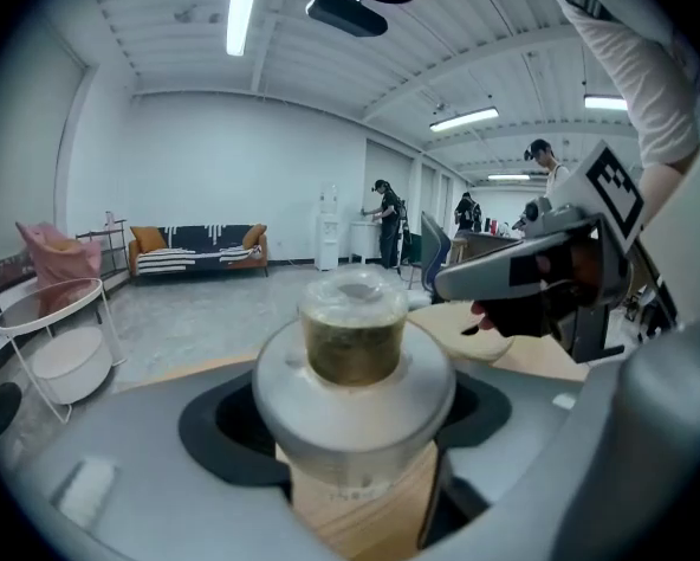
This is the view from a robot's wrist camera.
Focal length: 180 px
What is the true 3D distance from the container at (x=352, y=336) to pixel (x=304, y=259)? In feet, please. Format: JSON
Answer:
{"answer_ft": 10.5}
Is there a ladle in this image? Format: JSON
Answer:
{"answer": false}
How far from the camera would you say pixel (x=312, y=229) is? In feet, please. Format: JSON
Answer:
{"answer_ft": 10.0}
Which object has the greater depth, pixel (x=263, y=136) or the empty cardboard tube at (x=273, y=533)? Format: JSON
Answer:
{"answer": null}
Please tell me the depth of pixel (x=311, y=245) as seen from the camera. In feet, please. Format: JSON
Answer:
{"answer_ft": 10.3}
